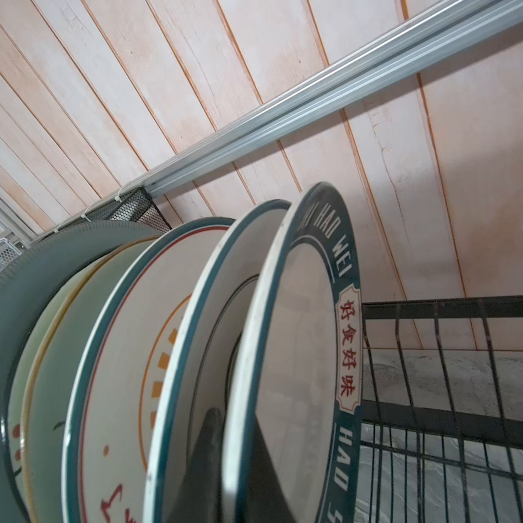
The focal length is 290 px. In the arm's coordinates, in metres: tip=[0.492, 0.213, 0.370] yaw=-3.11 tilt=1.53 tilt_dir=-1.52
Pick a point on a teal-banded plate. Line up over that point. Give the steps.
Teal-banded plate: pixel (316, 247)
Going straight down, the gripper lands at: (224, 423)
Offset right in the image ≈ 0.050 m
Offset up in the image ≈ 0.066 m
Image right, in the arm's axes = (cos(yaw), sin(yaw)) = (cos(-3.11), sin(-3.11)) = (-1.000, -0.032)
Image up, in the arm's axes = (-sin(yaw), cos(yaw)) = (0.032, -1.000)
Move = offset right × image right + offset up × image up = 0.050 × (-1.000, -0.032) + 0.066 × (0.032, -1.000) = (-0.048, -0.068) m
Target = tip + move = (0.492, 0.213) + (-0.048, -0.068) = (0.444, 0.145) m
Distance to move = √((-0.048)² + (-0.068)²) = 0.083 m
Lined up already (within 0.02 m)? 0.083 ≥ 0.02, so no
